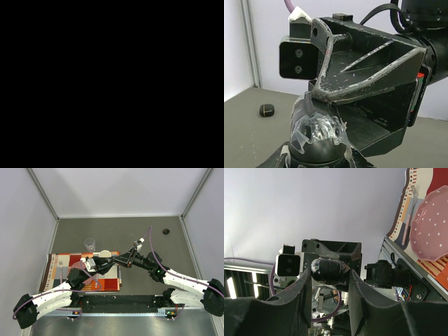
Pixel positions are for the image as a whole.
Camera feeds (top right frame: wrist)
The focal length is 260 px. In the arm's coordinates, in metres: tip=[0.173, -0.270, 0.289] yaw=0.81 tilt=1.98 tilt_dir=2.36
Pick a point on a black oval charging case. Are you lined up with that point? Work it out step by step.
Black oval charging case: at (318, 146)
Spot straight below the gripper: (316, 146)
Gap right in the picture ≈ 0.003 m
Gap up in the picture ≈ -0.035 m
Picture right, in the arm's axes = (cos(yaw), sin(yaw)) = (cos(0.81), sin(0.81)) = (0.689, 0.724)
Picture up, in the arm's axes = (-sin(yaw), cos(yaw)) = (-0.724, 0.689)
Move = gap right × picture right + gap up × picture up = 0.003 × (0.689, 0.724) + (-0.035) × (-0.724, 0.689) = (0.027, -0.022) m
Target = tip + move = (0.173, -0.270) + (0.027, -0.022) = (0.200, -0.292) m
Distance to move = √(0.027² + (-0.022)²) = 0.035 m
Lined up (within 0.02 m)? 0.035 ≥ 0.02, so no
